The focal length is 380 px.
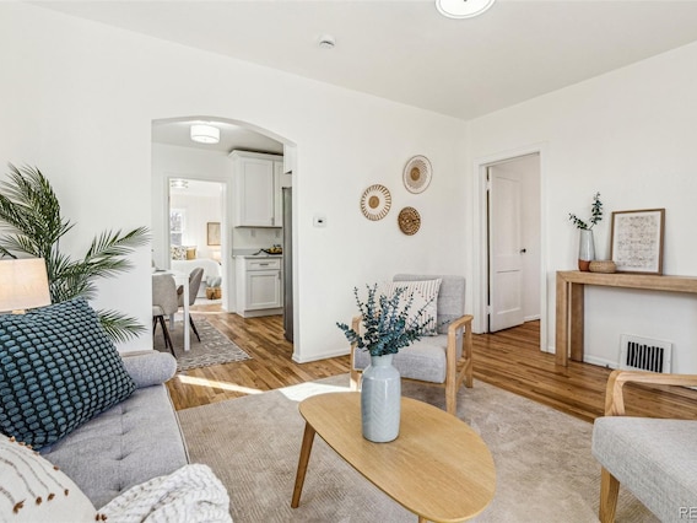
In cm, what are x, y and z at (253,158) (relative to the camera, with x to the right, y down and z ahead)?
(-148, -161, 599)

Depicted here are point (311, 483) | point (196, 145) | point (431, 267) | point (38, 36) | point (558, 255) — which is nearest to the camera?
point (311, 483)

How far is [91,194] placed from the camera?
2.76 meters

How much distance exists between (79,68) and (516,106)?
158 inches

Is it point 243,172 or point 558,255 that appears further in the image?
point 243,172

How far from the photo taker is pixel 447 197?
4561 millimetres

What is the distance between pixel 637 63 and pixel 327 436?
3.86 meters

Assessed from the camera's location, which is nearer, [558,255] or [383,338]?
[383,338]

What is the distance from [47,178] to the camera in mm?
2630

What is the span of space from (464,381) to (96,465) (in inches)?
95.1

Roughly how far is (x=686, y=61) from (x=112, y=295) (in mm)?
4710

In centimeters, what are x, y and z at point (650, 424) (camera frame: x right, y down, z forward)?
(110, 59, 132)

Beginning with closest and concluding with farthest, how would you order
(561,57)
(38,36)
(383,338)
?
(383,338)
(38,36)
(561,57)

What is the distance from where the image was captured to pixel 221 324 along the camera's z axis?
547cm

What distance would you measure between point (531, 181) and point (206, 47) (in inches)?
171

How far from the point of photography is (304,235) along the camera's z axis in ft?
11.9

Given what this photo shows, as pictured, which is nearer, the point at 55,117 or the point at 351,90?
the point at 55,117

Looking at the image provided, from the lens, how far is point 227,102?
324 cm

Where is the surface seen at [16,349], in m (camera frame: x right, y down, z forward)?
(-1.05, 0.28, 1.25)

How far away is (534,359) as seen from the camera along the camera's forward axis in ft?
11.8

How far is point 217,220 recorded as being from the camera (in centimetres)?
1047

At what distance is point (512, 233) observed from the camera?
495 cm

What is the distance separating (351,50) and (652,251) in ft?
9.74
